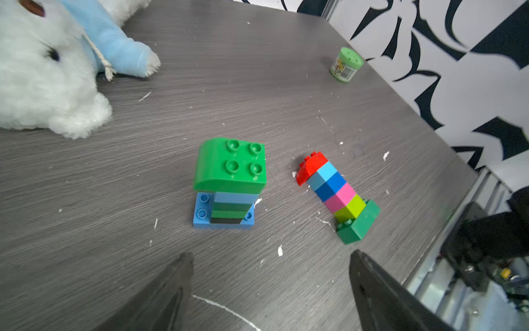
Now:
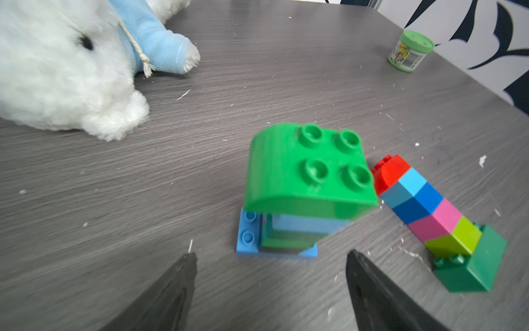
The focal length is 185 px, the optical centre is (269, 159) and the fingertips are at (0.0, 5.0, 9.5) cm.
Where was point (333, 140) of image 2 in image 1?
[246, 148]
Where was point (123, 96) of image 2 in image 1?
[88, 99]
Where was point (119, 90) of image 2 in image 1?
[84, 94]
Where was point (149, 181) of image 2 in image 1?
[116, 174]
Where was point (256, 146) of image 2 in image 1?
[201, 152]
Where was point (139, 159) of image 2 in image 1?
[105, 155]
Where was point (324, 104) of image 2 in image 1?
[272, 108]
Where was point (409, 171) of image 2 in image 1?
[325, 164]
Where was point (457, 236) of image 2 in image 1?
[350, 207]
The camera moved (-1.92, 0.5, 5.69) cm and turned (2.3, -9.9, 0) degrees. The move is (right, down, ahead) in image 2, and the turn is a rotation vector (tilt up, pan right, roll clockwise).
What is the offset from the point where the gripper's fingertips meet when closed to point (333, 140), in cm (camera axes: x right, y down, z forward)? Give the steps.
In image 1: (246, 148)
Lens distortion: small
Without the rotation = (246, 148) rotated by (-2.3, 9.9, 0) degrees = (278, 156)
Shift in x = 278 − 333 = -55 px
Pixels from centre = 278 − 269 = 9 px
Depth = (focal length × move right − pixels from centre × move ahead) / shift = (185 × (-1.92) − 9 × 5.69) / (-55) = (-355.2 − 51.21) / (-55) = -406.41 / (-55) = 7.4 cm
Right of the camera = (x − centre x) × depth / focal length = (333 − 269) × 7.4 / 185 = 2.6 cm
Down from the camera = (y − centre y) × depth / focal length = (140 − 159) × 7.4 / 185 = -0.8 cm
Offset = (right, down, depth) − fingertips = (2.6, -0.8, 7.4) − (0.0, 5.0, 9.5) = (2.6, -5.8, -2.1) cm
If I closed now, would that point be between the fingertips? no
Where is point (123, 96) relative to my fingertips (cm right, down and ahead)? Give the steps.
In image 1: (88, 99)
Lens distortion: small
Without the rotation = (88, 99) rotated by (-2.3, 9.9, 0) degrees = (143, 114)
Shift in x = 143 − 123 = 20 px
Pixels from centre = 143 − 269 = -126 px
Depth = (focal length × move right − pixels from centre × move ahead) / shift = (185 × (-1.92) − (-126) × 5.69) / 20 = (-355.2 − (-716.94)) / 20 = 361.74 / 20 = 18.1 cm
Right of the camera ≈ -14.3 cm
Down from the camera ≈ -5.7 cm
Offset = (right, down, depth) − fingertips = (-14.3, -5.7, 18.1) − (0.0, 5.0, 9.5) = (-14.3, -10.7, 8.6) cm
If I closed now, would that point be between the fingertips? no
